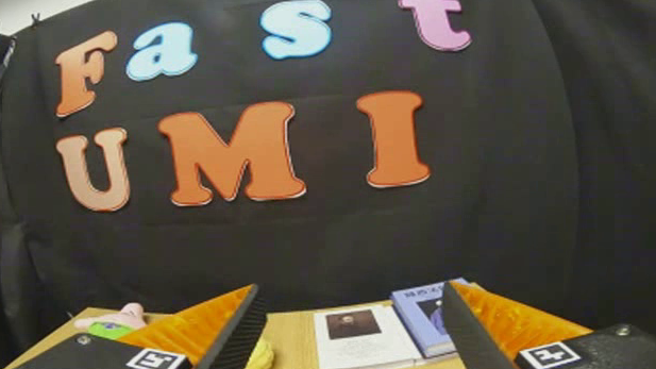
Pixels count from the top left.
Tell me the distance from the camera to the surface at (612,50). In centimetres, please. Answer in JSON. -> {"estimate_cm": 67.8}
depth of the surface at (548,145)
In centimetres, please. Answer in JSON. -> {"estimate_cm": 88.4}
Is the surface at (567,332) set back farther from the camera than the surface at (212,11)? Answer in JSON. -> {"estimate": false}
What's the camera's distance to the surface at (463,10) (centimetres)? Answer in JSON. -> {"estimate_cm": 85.4}
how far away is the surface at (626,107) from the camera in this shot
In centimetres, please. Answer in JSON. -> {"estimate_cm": 68.6}
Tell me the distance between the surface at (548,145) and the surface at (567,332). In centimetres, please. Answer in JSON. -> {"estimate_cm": 100.2}
